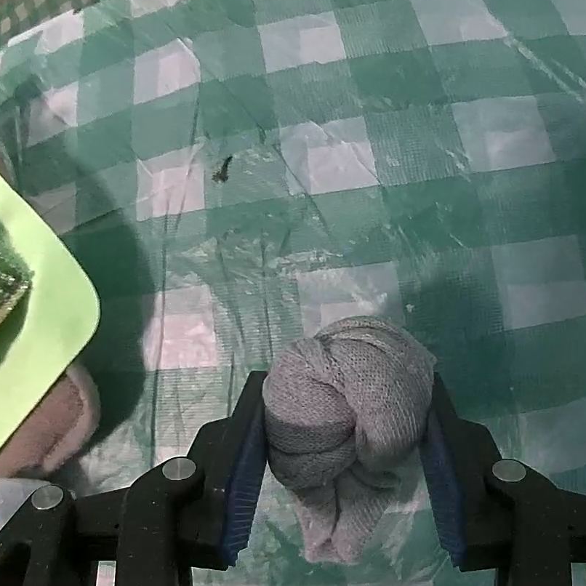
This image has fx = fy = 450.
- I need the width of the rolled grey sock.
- ~4 centimetres
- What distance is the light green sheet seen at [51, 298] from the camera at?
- ~14 centimetres
